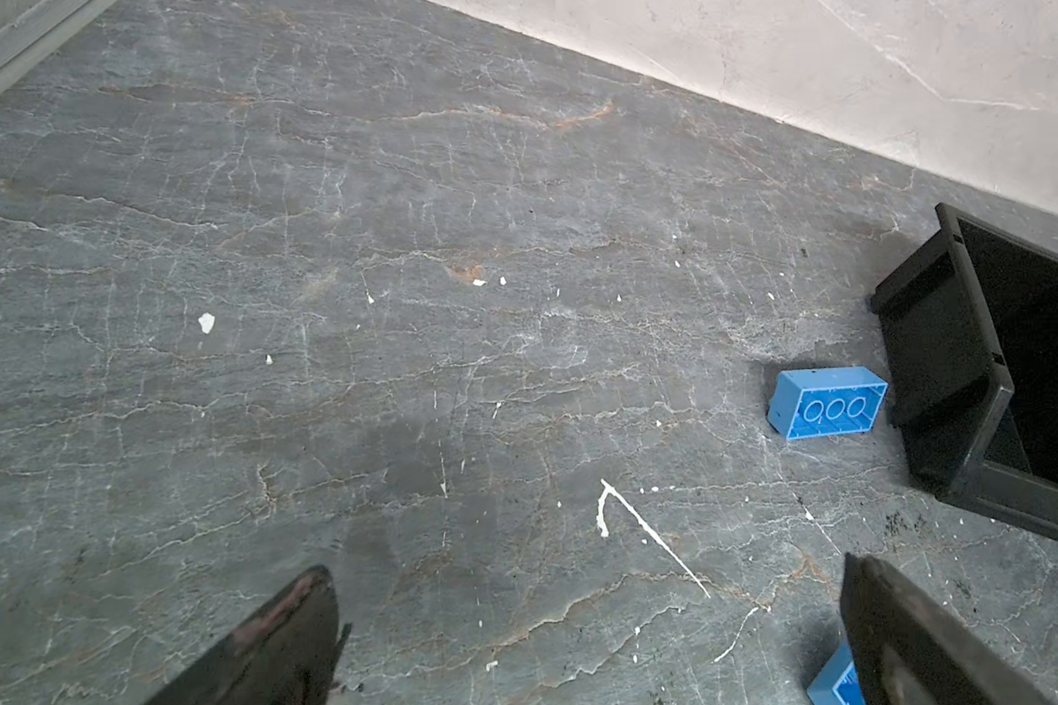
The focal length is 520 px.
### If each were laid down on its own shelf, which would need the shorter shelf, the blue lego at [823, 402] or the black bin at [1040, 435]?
The blue lego

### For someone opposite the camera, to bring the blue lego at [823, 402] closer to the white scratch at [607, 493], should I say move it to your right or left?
Right

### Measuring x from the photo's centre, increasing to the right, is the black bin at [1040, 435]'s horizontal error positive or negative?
Positive

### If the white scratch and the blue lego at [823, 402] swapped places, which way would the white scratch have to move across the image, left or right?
Right

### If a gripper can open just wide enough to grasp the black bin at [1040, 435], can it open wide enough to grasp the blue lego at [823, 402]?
Yes

